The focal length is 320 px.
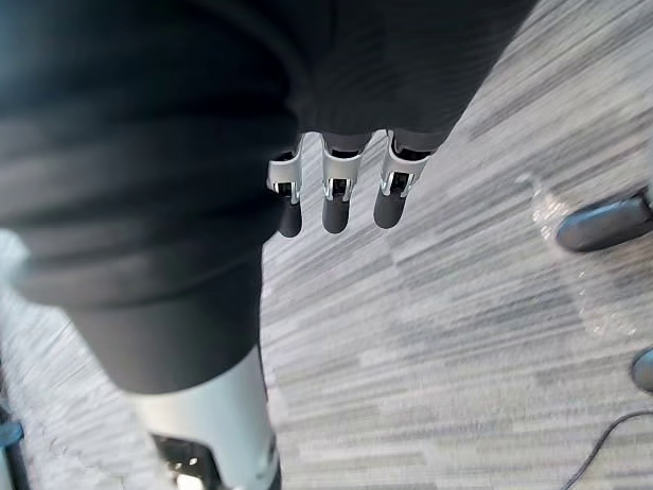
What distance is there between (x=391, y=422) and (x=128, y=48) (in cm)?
79.9

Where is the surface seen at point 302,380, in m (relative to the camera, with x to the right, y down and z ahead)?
(-0.064, 0.362, 0.844)

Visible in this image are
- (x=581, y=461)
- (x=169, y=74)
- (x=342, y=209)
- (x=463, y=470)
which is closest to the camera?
(x=169, y=74)

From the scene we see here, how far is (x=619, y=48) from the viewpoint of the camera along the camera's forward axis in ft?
1.502

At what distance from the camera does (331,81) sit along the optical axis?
0.071 metres

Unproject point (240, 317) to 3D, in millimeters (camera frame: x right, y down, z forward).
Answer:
(-17, 14, 62)

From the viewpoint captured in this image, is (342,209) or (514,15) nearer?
(514,15)

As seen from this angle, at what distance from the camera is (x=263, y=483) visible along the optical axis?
6.8 centimetres

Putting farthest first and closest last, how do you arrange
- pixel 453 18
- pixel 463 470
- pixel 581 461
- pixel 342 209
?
1. pixel 463 470
2. pixel 581 461
3. pixel 342 209
4. pixel 453 18

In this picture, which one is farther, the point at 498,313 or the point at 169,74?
the point at 498,313

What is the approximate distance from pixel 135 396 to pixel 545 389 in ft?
2.171

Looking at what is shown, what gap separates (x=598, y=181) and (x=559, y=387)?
32.8 cm

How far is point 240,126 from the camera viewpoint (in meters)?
0.049

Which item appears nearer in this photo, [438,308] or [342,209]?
[342,209]

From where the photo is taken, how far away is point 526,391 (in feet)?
1.821

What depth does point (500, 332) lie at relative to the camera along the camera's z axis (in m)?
0.573

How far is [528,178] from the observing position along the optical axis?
536 mm

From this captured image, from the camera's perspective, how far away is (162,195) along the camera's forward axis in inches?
1.80

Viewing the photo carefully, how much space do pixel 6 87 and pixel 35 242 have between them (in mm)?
20

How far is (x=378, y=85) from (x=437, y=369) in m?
0.664

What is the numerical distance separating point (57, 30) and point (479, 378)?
696 mm

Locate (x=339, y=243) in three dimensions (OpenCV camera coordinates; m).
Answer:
(0.031, -0.003, 0.751)

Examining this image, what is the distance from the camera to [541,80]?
513 mm
